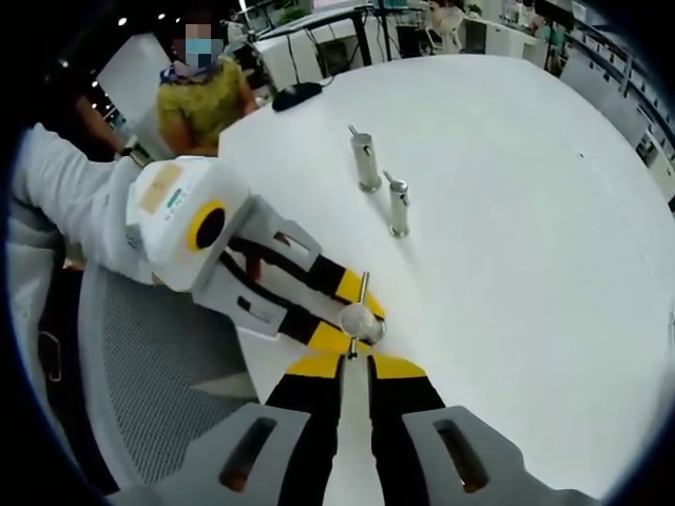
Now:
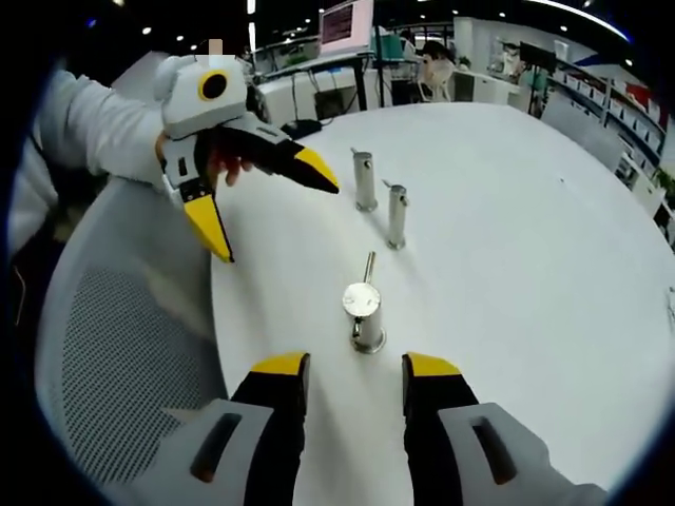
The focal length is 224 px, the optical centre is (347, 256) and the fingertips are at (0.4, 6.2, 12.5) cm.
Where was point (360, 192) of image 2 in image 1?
[361, 174]
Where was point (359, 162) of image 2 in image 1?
[358, 147]
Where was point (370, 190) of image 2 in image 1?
[372, 171]
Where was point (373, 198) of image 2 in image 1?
[377, 177]
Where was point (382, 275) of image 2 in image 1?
[383, 269]
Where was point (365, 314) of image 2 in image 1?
[358, 334]
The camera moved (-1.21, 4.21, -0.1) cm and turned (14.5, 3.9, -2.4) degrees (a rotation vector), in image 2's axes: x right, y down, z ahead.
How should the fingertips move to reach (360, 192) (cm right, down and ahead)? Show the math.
In image 1: (361, 174)
Lens distortion: small
Without the rotation = (361, 174) rotated by (-14.5, -3.9, 2.4) degrees = (347, 234)
Shift in y = 234 - 192 = 42 px
Pixels from centre = 234 - 256 = -22 px
Depth = (focal length * move down - pixels from centre * move ahead) / shift = (224 * 4.21 - (-22) * (-0.1)) / 42 = (943.04 - 2.2) / 42 = 940.84 / 42 = 22.4 cm
Right of the camera ≈ 1.3 cm
Down from the camera ≈ -6.6 cm
Offset = (right, down, depth) - fingertips = (1.3, -6.6, 22.4) - (0.4, 6.2, 12.5) = (0.9, -12.8, 9.9) cm
Between the fingers? no
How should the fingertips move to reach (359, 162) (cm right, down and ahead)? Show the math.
In image 1: (358, 147)
Lens distortion: small
Without the rotation = (358, 147) rotated by (-14.5, -3.9, 2.4) degrees = (345, 211)
Shift in y = 211 - 162 = 49 px
Pixels from centre = 211 - 256 = -45 px
Depth = (focal length * move down - pixels from centre * move ahead) / shift = (224 * 4.21 - (-45) * (-0.1)) / 49 = (943.04 - 4.5) / 49 = 938.54 / 49 = 19.2 cm
Right of the camera ≈ 1.0 cm
Down from the camera ≈ -8.6 cm
Offset = (right, down, depth) - fingertips = (1.0, -8.6, 19.2) - (0.4, 6.2, 12.5) = (0.6, -14.8, 6.7) cm
Between the fingers? no
